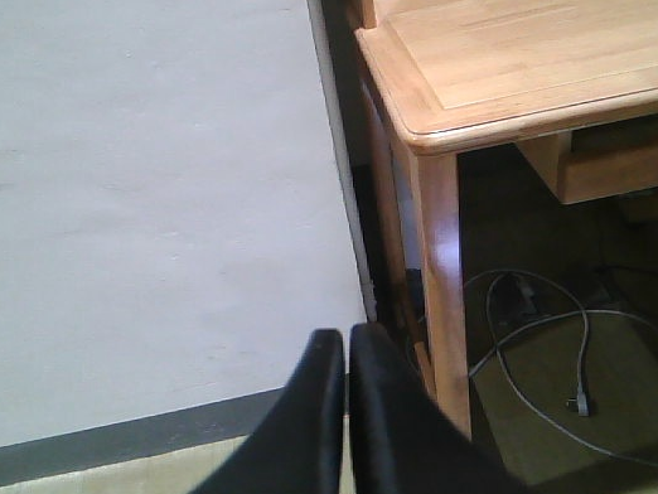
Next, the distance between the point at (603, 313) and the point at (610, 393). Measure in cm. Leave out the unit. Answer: 21.5
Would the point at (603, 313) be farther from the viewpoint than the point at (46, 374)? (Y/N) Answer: Y
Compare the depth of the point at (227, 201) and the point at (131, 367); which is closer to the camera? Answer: point at (227, 201)
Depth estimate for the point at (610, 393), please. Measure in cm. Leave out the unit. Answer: 120.8
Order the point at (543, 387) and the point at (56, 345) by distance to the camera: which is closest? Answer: point at (56, 345)
